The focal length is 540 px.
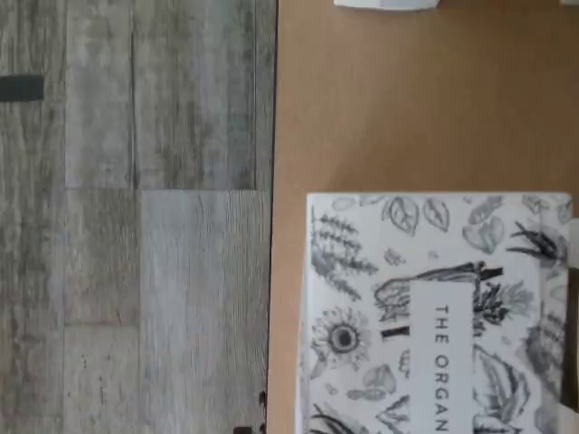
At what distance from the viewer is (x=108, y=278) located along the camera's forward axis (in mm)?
389

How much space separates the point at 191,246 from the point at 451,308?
284 millimetres

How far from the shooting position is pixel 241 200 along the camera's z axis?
389 mm

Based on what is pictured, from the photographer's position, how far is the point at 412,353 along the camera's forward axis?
0.128m

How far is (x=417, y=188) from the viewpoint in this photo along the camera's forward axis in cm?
31.3

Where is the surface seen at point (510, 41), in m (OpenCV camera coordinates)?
(0.121, -0.105, 0.311)

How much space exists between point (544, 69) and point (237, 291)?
0.240 m

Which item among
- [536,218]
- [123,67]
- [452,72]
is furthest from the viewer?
[123,67]

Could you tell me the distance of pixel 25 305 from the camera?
0.390 meters

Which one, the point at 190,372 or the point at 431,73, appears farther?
the point at 190,372

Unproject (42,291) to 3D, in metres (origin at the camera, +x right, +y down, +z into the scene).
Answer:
(-0.180, 0.046, 0.389)

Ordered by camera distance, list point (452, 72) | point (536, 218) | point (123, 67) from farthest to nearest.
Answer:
point (123, 67)
point (452, 72)
point (536, 218)

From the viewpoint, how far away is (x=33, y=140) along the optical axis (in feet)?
1.277

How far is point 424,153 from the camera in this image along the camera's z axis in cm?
31.3

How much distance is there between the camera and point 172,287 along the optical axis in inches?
15.32

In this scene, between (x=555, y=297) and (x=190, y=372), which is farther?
(x=190, y=372)

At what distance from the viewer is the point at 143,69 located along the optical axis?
1.274 feet

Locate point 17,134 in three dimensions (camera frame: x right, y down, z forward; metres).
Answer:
(-0.198, -0.066, 0.390)

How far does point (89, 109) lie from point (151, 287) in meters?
0.134

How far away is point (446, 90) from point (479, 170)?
49 mm

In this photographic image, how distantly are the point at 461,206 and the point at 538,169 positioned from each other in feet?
0.683

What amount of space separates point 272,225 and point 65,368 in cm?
19.5

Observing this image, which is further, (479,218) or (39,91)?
(39,91)
